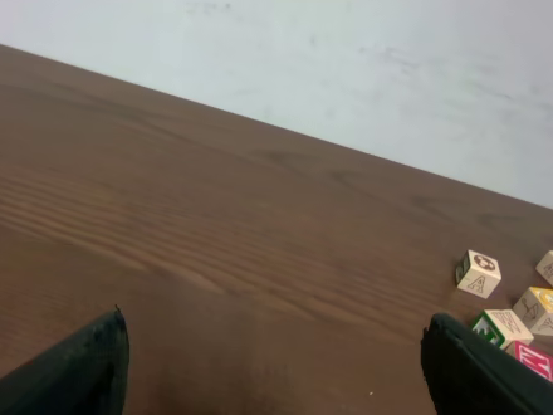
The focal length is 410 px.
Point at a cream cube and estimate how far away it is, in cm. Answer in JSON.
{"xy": [479, 269], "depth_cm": 38.1}
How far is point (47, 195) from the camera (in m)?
0.36
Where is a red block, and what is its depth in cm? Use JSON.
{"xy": [532, 354], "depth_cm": 30.3}
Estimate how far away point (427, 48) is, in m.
0.53
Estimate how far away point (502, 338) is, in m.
0.32
